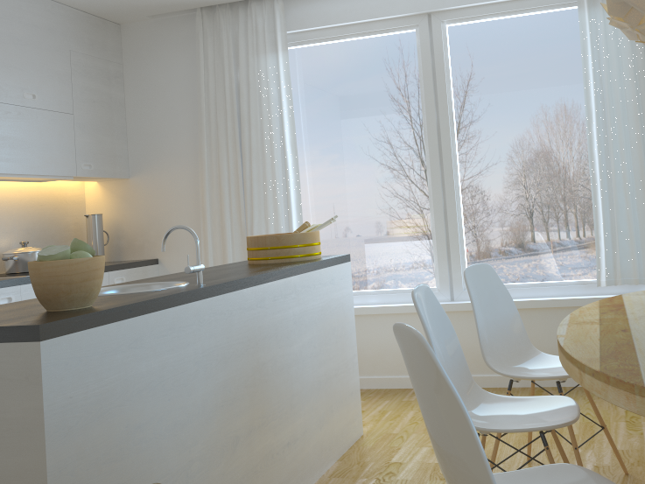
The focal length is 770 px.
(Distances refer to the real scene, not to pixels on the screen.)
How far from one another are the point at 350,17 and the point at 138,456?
143 inches

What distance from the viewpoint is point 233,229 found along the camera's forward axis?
543 cm

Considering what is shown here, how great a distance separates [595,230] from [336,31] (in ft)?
7.16

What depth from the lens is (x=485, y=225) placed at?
5013 millimetres

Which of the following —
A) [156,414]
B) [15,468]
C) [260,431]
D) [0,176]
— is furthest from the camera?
[0,176]

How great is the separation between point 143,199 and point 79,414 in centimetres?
386

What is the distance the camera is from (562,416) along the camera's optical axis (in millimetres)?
2490

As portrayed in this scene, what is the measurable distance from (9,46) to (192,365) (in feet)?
9.87

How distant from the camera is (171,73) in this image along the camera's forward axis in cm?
563

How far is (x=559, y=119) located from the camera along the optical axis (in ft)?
15.8

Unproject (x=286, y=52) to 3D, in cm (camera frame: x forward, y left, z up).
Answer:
(530, 25, 131)

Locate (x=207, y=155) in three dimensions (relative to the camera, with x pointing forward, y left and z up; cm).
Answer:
(551, 81, 61)

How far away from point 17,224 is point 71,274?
3364 mm

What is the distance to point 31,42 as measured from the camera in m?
4.86

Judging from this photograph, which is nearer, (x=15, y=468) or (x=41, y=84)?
(x=15, y=468)

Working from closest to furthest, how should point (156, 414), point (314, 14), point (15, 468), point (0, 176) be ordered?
point (15, 468) < point (156, 414) < point (0, 176) < point (314, 14)

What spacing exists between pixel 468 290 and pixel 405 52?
2390 mm

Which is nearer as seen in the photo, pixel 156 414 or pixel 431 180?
pixel 156 414

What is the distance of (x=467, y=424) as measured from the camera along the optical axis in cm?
159

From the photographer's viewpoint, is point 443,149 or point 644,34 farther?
point 443,149

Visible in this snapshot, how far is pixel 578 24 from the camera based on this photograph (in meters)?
4.73

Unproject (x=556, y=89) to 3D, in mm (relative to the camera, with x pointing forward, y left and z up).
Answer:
(4806, -1492, 969)

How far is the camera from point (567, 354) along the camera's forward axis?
2.17m
